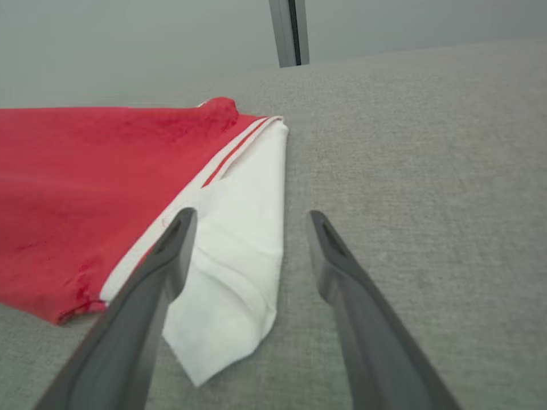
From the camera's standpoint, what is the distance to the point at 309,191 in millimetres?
159

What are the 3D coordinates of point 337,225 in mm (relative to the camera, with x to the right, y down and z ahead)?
(31, 10, 140)

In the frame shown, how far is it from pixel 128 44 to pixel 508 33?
0.735 meters

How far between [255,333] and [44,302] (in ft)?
0.384

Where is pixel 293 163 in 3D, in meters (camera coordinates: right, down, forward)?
(0.013, -0.027, 0.178)

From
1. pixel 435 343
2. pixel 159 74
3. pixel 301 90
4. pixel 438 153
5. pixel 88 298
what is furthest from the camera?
pixel 159 74

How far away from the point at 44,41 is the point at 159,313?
84.0 cm

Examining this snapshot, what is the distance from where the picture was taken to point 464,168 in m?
0.152

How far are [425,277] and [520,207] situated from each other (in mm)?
61

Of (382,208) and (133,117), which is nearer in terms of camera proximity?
(382,208)

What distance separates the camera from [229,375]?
0.341 ft

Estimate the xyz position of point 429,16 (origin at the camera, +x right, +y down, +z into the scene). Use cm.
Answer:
(27.1, -32.8, 48.3)

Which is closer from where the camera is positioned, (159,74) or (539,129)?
(539,129)

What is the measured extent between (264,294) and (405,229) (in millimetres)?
72

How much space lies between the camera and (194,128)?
216 mm

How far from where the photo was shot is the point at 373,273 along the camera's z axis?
0.398 ft

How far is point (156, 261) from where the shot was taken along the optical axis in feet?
0.257

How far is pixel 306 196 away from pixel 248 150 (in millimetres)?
55

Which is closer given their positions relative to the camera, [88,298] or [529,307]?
[529,307]

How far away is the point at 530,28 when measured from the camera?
469 millimetres

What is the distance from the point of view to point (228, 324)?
11.6 cm

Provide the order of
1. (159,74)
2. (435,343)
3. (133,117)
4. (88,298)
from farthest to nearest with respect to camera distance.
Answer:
(159,74) > (133,117) > (88,298) > (435,343)

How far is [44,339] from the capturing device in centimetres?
12.5
